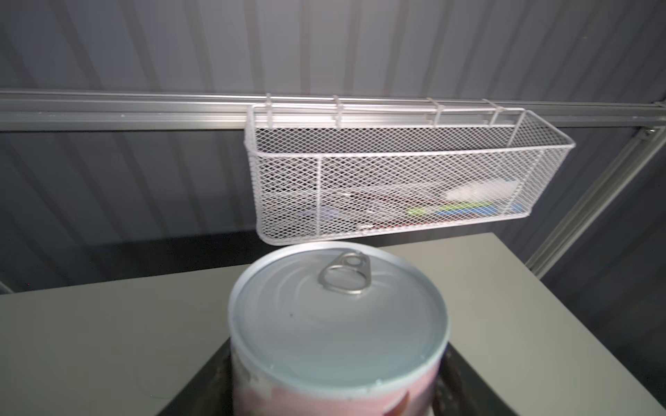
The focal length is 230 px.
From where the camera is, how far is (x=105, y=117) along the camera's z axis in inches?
9.78

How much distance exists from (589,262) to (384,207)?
701 mm

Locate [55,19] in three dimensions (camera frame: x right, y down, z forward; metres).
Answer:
(-0.258, -0.163, 0.217)

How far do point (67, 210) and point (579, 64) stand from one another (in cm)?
78.1

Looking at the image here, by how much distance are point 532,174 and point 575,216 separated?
1.646ft

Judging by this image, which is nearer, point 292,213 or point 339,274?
point 339,274

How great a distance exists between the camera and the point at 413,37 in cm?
29.1

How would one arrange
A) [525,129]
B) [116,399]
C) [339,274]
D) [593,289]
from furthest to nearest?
[593,289] > [525,129] > [116,399] > [339,274]

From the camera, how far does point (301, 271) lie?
0.10 meters

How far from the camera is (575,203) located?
60.0 cm

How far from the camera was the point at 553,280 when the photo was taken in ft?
2.28

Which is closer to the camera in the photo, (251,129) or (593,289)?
(251,129)

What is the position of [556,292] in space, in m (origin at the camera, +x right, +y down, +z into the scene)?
(0.659, 0.234, 0.689)

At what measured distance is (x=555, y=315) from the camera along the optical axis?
0.727 feet

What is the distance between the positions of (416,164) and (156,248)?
1.389ft

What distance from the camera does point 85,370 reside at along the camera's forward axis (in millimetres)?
167

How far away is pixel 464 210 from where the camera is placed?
323 mm
